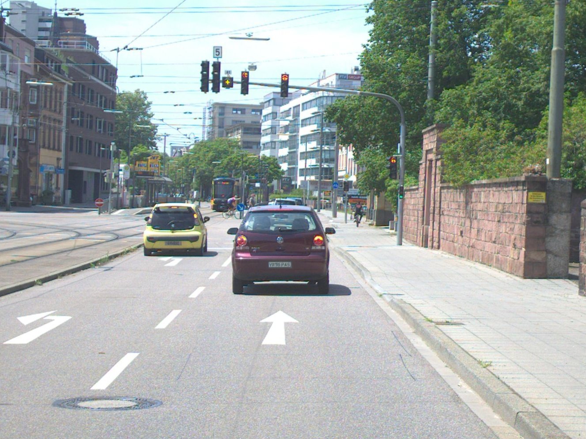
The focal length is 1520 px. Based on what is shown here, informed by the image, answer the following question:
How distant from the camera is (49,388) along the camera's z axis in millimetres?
11913

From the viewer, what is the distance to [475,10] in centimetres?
6191

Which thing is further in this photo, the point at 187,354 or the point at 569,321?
the point at 569,321

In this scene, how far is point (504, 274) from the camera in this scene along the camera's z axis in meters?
29.8

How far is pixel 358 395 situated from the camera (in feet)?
38.1

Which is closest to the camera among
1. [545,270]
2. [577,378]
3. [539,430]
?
[539,430]

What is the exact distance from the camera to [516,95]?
52649 mm

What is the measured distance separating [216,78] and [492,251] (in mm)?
19562

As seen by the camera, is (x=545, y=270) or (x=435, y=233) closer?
(x=545, y=270)

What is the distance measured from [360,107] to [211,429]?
55.6 metres

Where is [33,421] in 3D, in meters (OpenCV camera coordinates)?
(-1.73, 1.34, 10.15)

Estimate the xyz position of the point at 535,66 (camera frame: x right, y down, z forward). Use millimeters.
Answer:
(8334, -5247, 51959)

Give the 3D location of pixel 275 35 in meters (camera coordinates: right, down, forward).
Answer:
(-0.73, -7.64, 63.22)

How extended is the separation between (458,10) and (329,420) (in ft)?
177

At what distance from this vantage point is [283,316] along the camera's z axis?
19527 mm

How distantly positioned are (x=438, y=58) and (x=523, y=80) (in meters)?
11.9

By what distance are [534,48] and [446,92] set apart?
6787mm

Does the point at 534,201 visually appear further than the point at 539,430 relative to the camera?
Yes

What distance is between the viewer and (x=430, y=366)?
13637mm

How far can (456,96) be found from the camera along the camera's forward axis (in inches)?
2311

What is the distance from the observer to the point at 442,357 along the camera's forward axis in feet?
48.0

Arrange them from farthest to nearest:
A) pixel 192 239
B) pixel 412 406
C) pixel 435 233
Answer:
pixel 435 233 > pixel 192 239 > pixel 412 406

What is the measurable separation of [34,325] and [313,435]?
8698 millimetres
